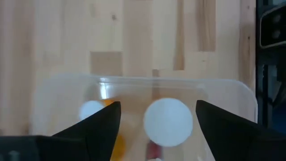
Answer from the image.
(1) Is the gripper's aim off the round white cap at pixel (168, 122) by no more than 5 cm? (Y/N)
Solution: Y
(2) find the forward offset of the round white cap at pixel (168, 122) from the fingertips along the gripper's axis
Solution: Still 12 mm.
